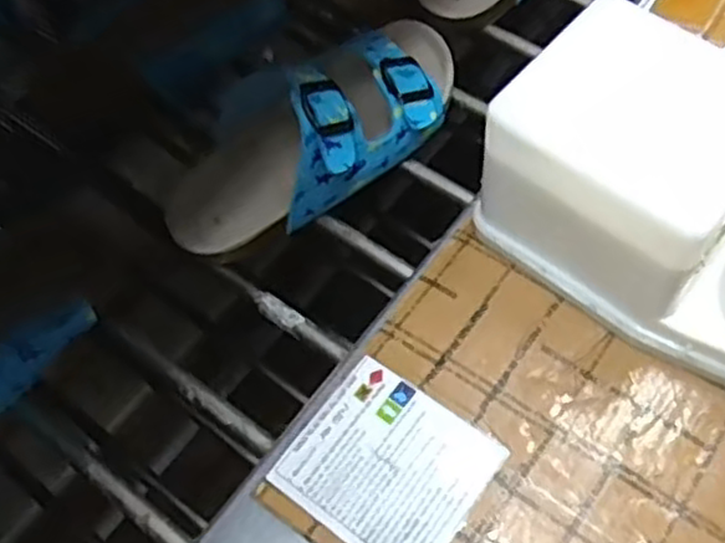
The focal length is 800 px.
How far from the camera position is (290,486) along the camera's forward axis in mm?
371

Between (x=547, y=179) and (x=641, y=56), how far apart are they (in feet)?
0.237

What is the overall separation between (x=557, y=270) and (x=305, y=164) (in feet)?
0.522

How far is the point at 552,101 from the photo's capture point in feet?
1.110

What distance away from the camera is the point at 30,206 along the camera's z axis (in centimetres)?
56.0

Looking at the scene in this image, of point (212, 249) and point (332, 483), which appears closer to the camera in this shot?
point (332, 483)

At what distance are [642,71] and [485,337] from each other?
0.147m

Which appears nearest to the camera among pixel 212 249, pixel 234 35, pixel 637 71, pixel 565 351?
pixel 637 71

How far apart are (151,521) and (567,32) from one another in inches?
12.54

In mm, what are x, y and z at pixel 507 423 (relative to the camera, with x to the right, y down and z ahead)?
(69, 71, 373)

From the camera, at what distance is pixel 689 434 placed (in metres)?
0.360

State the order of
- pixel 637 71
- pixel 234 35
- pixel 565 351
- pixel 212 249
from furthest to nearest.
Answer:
1. pixel 234 35
2. pixel 212 249
3. pixel 565 351
4. pixel 637 71

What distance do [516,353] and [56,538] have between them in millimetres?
496

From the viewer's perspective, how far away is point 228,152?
19.88 inches

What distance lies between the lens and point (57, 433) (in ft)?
1.457

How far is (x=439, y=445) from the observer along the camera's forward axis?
37.2 centimetres

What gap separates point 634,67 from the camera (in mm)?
344

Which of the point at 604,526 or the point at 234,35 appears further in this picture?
the point at 234,35

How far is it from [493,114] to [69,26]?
1.336ft

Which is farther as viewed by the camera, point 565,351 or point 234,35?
point 234,35

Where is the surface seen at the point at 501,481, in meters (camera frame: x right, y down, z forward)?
(0.063, 0.095, 0.360)

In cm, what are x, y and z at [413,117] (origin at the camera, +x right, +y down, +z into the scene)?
(3.1, -9.4, 48.3)

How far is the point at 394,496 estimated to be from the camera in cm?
36.3
